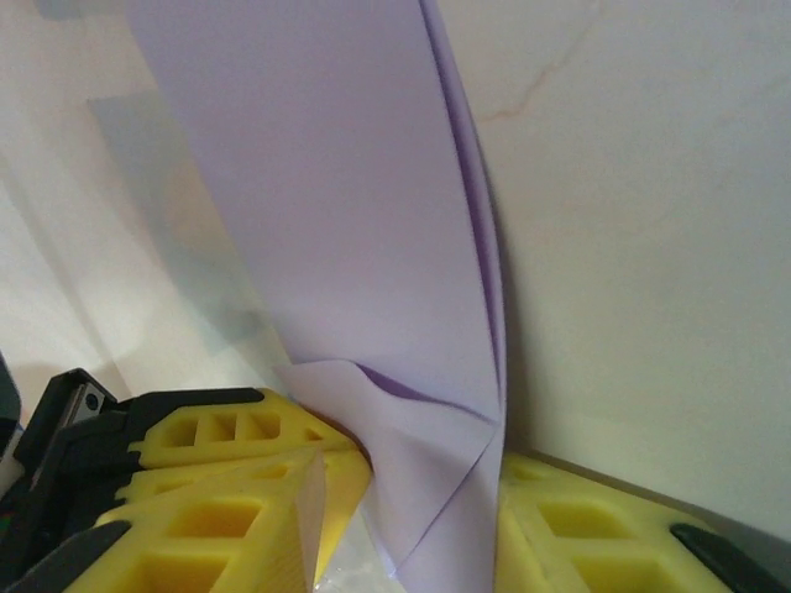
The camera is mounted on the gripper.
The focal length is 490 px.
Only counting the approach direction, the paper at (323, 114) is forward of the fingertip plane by 30 mm.
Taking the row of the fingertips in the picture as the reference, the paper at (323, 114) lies above it.
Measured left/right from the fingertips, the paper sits 15 mm left.
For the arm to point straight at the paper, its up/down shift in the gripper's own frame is 62 mm up.
